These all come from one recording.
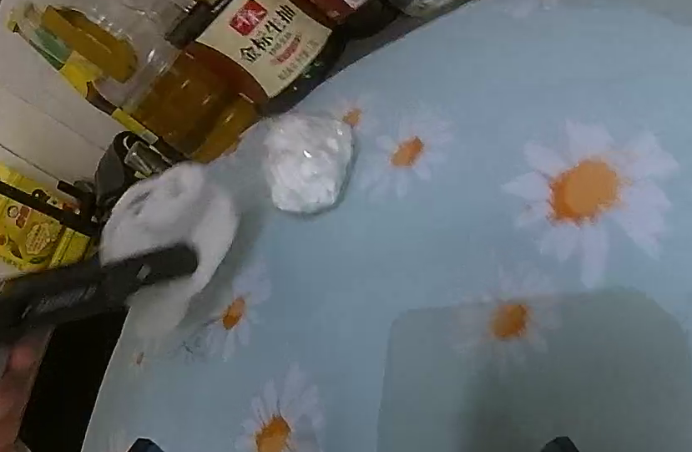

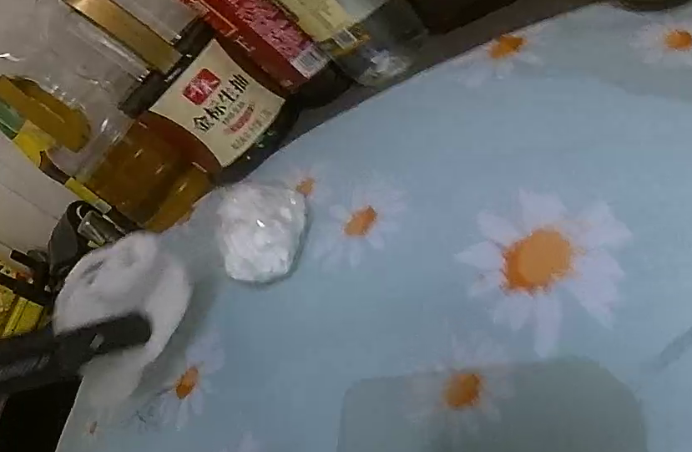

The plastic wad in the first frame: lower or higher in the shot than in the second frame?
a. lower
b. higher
b
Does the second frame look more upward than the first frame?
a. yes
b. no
a
